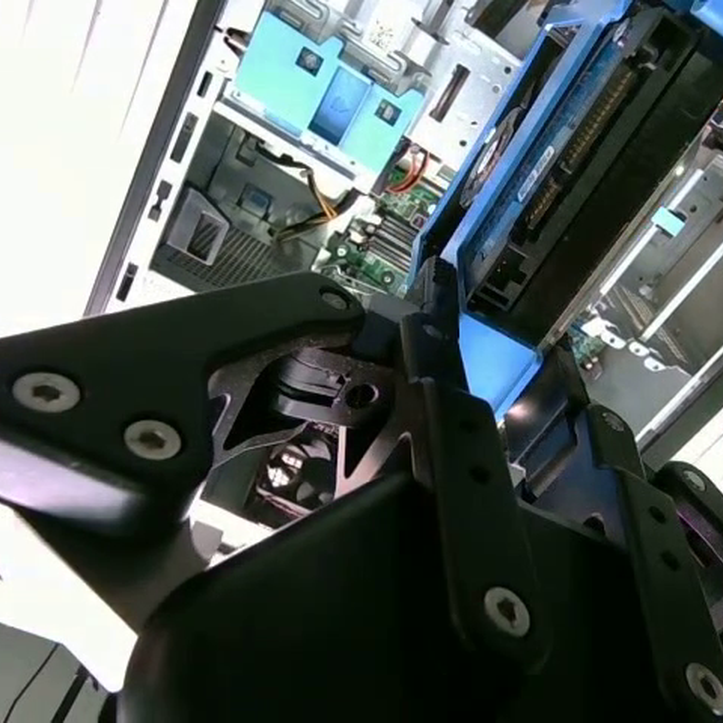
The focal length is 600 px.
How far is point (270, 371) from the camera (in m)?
0.100
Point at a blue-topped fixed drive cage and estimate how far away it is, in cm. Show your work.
Location: (327, 98)
Endpoints: (246, 53), (405, 132)
Size in pixels = √((405 − 246)² + (132 − 53)²) = 178 px
Real size ≈ 8.2 cm
Distance = focal length × real size / size in pixels = 600 × 8.2 / 178 = 27.6 cm
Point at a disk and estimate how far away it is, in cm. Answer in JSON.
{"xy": [570, 166], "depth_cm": 13.3}
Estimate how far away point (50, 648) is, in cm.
127.7
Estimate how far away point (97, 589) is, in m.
0.062
